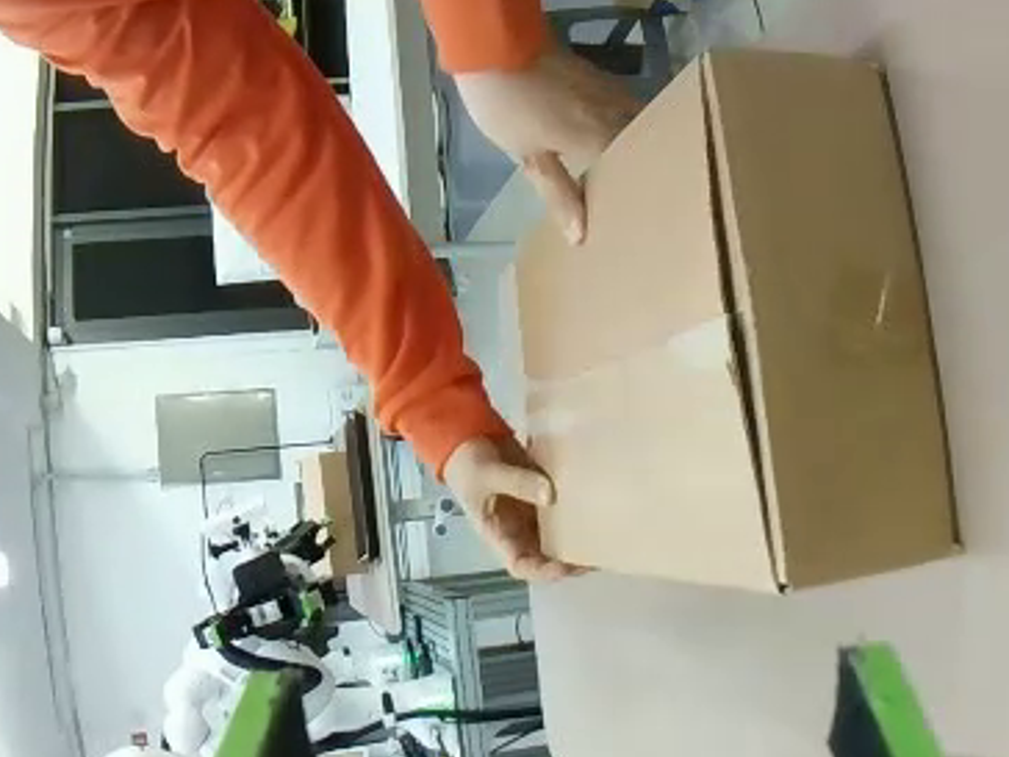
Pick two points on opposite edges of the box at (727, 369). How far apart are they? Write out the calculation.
Physical size ≈ 23.9 cm
Endpoints: (684, 69), (758, 585)
Apparent size = √((758 − 684)² + (585 − 69)²) = 521 px
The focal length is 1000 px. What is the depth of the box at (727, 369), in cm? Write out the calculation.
Depth = focal length × physical size / apparent size = 1000 × 23.9 / 521 = 45.9 cm
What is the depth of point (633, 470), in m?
0.549
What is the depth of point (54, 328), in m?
5.085
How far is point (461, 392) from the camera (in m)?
0.767
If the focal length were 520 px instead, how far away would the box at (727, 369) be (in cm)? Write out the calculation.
Depth = focal length × physical size / apparent size = 520 × 23.9 / 521 = 23.9 cm
